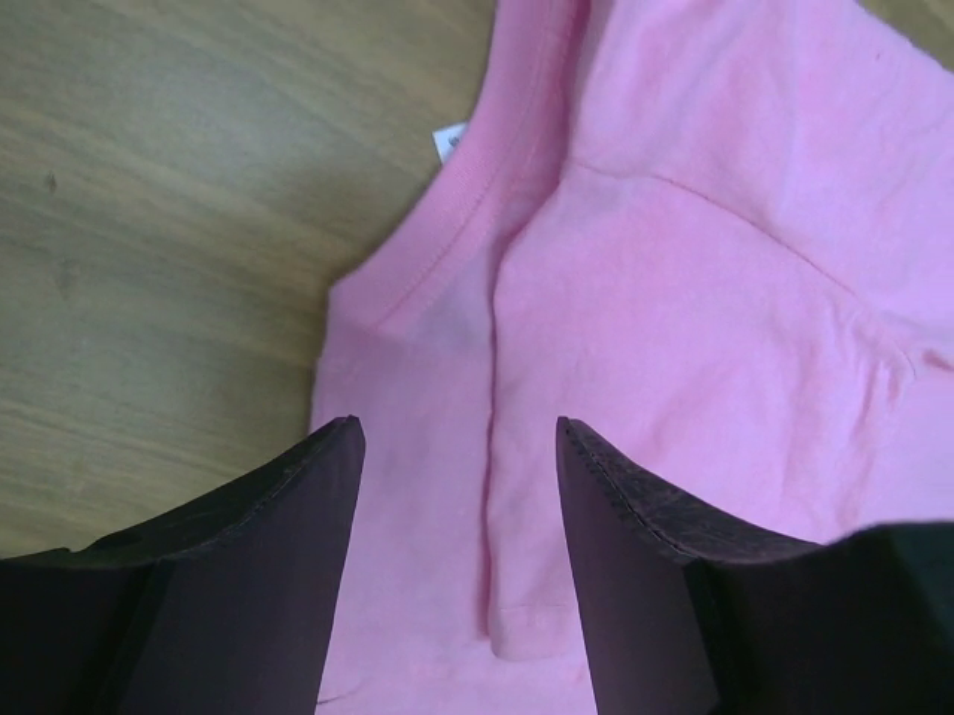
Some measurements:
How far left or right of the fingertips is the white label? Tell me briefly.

Approximately 5 mm left.

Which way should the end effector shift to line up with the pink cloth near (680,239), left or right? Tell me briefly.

Looks like right.

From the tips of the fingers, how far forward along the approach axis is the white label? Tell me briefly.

About 88 mm, forward only.

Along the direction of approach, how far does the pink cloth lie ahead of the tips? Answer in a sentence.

That'd be 84 mm.

